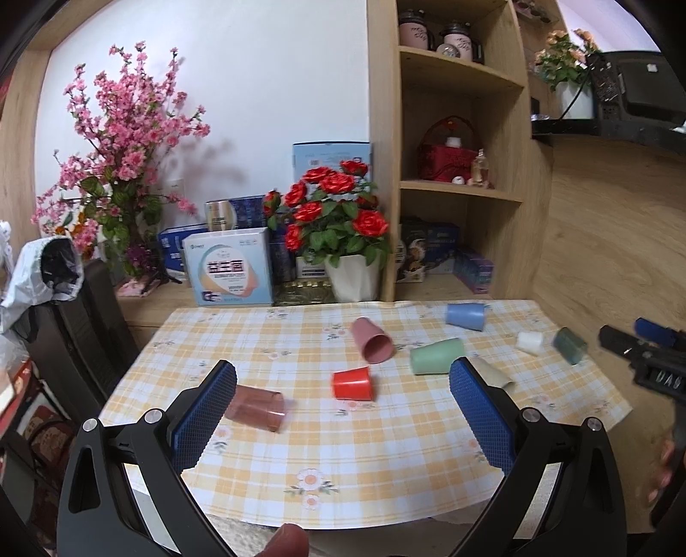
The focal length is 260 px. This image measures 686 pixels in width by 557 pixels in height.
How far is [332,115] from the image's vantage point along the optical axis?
0.846 meters

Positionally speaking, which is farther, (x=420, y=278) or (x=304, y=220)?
(x=420, y=278)

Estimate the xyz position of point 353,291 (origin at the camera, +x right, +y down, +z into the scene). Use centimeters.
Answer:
(3.4, 2.0, 75.9)

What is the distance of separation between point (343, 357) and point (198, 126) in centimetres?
83.7

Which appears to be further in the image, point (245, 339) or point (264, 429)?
point (245, 339)

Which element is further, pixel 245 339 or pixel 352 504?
pixel 245 339

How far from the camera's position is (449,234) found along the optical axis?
0.976 metres

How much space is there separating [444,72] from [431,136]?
11.60 inches

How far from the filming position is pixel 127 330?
2.312 ft

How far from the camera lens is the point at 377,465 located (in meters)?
0.328

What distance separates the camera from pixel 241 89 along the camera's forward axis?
768 millimetres

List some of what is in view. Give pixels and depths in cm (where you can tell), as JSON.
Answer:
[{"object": "dark chair", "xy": [73, 326]}, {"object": "red cup", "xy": [352, 384], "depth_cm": 43.1}]

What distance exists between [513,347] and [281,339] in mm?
595

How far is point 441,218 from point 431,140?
32.4 cm

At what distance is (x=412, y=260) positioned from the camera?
0.933 metres

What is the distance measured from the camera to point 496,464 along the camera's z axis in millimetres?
61

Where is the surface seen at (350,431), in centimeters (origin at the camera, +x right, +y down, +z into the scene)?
(1.6, 24.5, 39.2)

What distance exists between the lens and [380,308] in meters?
0.745
